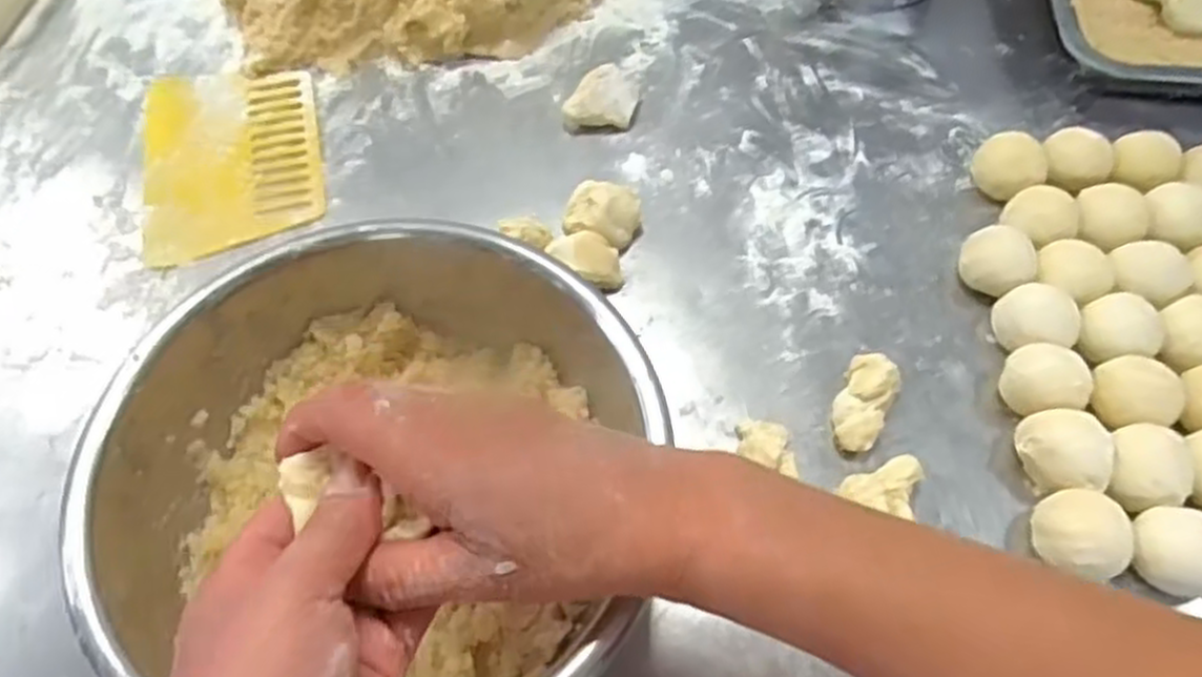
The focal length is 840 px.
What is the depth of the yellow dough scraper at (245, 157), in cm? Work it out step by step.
Opposite edges: (180, 76), (180, 265)
Physical size ≈ 13.1 cm
Size in pixels = 265 - 76 = 189 px
Depth = focal length * physical size / size in pixels = 840 * 13.1 / 189 = 58.2 cm
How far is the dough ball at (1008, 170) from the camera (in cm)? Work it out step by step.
Opposite edges: (969, 167), (1048, 167)
Physical size ≈ 5.3 cm
Size in pixels = 1048 - 969 = 79 px
Depth = focal length * physical size / size in pixels = 840 * 5.3 / 79 = 56.4 cm
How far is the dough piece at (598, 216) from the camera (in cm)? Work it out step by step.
Opposite edges: (567, 203), (640, 226)
Physical size ≈ 5.0 cm
Size in pixels = sqrt((640 - 567)^2 + (226 - 203)^2) = 77 px
Depth = focal length * physical size / size in pixels = 840 * 5.0 / 77 = 54.5 cm
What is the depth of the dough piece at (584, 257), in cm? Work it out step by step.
Opposite edges: (553, 239), (621, 286)
Physical size ≈ 5.2 cm
Size in pixels = sqrt((621 - 553)^2 + (286 - 239)^2) = 83 px
Depth = focal length * physical size / size in pixels = 840 * 5.2 / 83 = 52.6 cm
